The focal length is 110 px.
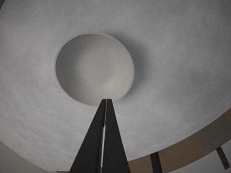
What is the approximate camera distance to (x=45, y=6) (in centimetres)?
13.4

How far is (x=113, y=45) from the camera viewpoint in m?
0.157

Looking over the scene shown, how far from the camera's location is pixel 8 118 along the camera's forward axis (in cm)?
29.4

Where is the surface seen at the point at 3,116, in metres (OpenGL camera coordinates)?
(-0.460, -0.123, -0.293)

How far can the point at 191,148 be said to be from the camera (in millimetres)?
1958

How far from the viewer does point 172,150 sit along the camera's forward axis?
1.900m

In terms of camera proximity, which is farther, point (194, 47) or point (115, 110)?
point (115, 110)

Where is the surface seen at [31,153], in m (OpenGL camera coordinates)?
(-0.489, -0.394, -0.459)

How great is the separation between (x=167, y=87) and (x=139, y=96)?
0.199ft

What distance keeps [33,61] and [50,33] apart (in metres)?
0.072

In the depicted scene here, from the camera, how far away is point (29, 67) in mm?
191

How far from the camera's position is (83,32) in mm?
135

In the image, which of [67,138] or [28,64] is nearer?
[28,64]

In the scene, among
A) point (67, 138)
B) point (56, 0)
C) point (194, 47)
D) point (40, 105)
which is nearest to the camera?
point (56, 0)

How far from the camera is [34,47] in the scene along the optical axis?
0.171m

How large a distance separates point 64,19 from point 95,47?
7.2cm

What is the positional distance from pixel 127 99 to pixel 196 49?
17.2 cm
